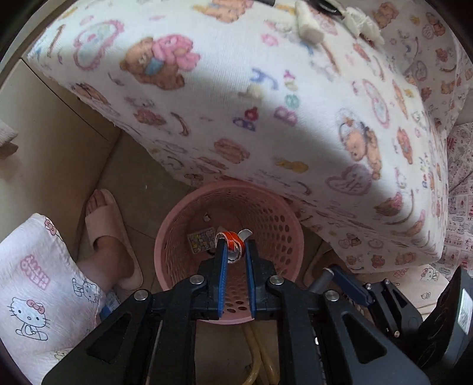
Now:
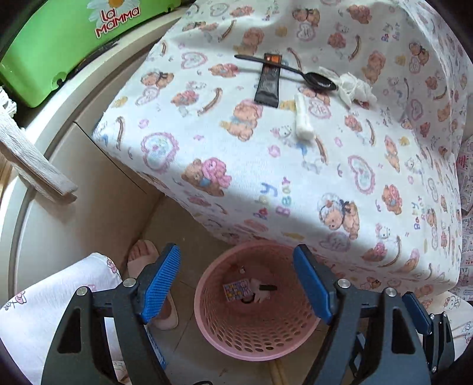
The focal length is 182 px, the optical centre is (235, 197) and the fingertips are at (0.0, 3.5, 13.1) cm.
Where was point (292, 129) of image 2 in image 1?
[293, 28]
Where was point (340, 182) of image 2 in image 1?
[357, 101]
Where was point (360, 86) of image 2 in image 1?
[369, 23]
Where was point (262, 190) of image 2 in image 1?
[254, 78]
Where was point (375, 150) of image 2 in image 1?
[386, 86]
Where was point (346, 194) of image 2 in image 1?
[365, 117]
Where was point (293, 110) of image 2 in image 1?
[293, 14]
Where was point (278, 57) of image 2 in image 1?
out of view
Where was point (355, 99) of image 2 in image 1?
[362, 33]
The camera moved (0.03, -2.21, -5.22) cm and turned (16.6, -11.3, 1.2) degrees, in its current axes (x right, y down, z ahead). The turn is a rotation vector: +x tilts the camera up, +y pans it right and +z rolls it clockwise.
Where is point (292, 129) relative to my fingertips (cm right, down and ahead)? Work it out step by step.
Match in image 1: (293, 28)
Lens distortion: too large to triangulate
Estimated depth ≈ 13.7 cm
Right of the camera ≈ 4.7 cm
Down from the camera ≈ -5.6 cm
From the fingertips = (right, down, depth) − fingertips = (4.7, -5.6, 13.7) − (0.0, 3.5, 13.1) = (4.7, -9.1, 0.6) cm
Between the fingers? no
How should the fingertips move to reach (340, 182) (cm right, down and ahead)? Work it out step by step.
Match in image 1: (357, 101)
Lens distortion: too large to triangulate
Estimated depth ≈ 12.4 cm
Right of the camera ≈ 8.2 cm
Down from the camera ≈ -1.2 cm
From the fingertips = (right, down, depth) − fingertips = (8.2, -1.2, 12.4) − (0.0, 3.5, 13.1) = (8.2, -4.7, -0.7) cm
Between the fingers? no
